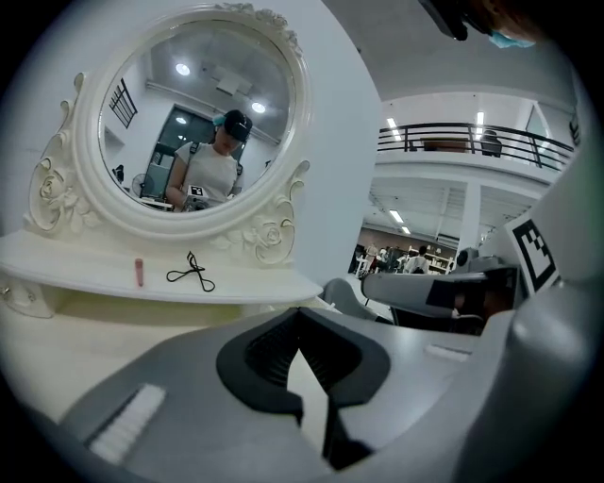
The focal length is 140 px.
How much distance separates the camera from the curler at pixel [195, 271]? 22.2 centimeters
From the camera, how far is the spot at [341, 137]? 48.7 centimeters
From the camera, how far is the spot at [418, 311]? 7.8 centimeters
